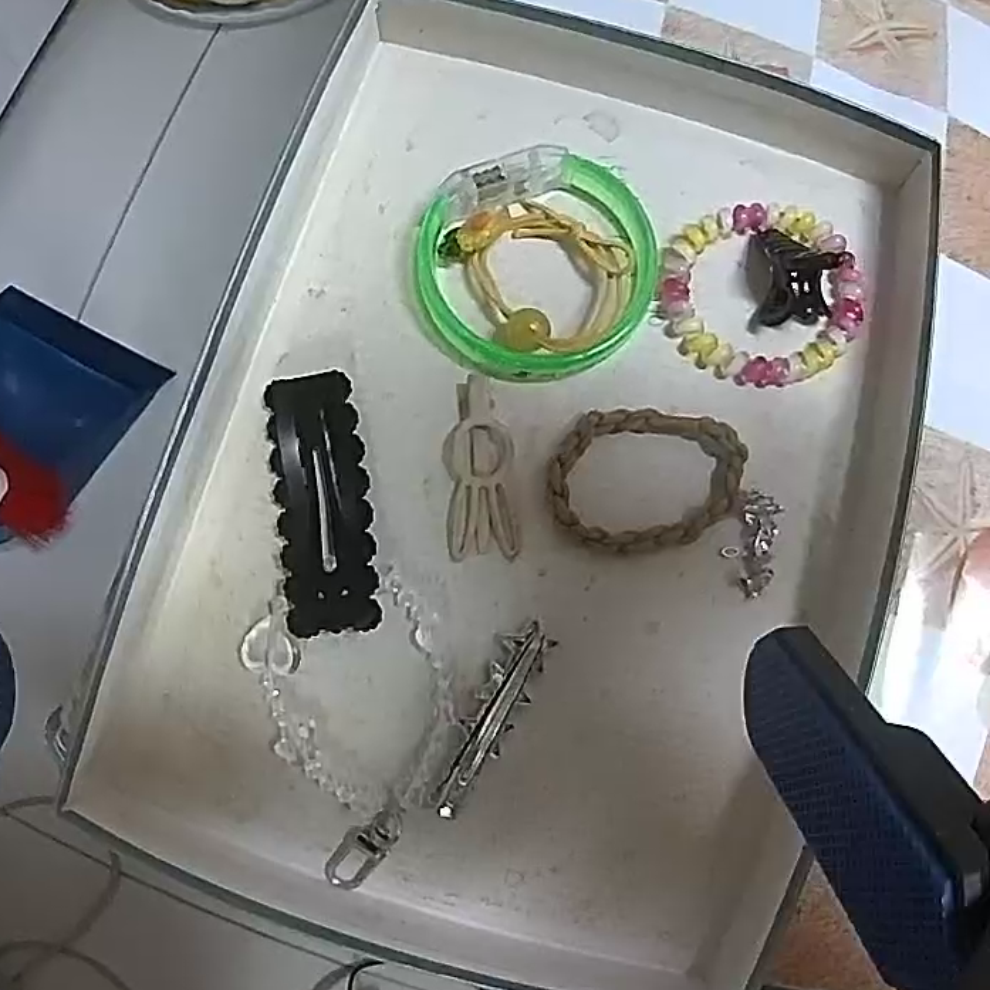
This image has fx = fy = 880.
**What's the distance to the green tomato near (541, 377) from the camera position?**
No green tomato in view, so I can't say.

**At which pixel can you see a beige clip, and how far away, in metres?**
(480, 490), 0.262 m

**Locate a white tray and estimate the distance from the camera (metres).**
(921, 287), 0.242 m

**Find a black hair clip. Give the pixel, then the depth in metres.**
(320, 504), 0.262 m

